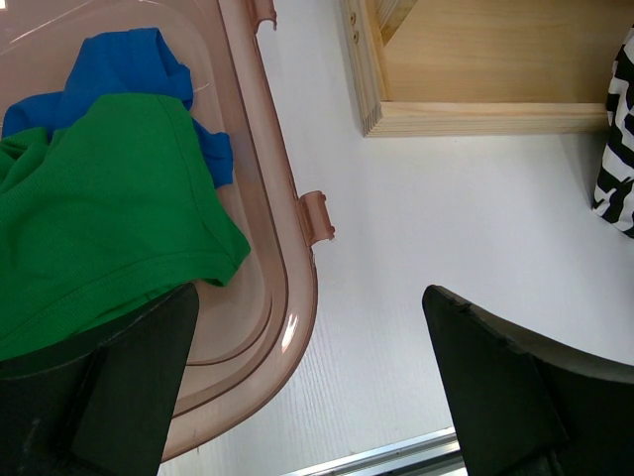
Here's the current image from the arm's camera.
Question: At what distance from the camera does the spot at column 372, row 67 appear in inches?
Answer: 16

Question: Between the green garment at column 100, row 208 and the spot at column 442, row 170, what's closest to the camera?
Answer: green garment at column 100, row 208

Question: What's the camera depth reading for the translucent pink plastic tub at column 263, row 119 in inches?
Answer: 12

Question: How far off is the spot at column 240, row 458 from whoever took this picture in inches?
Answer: 13

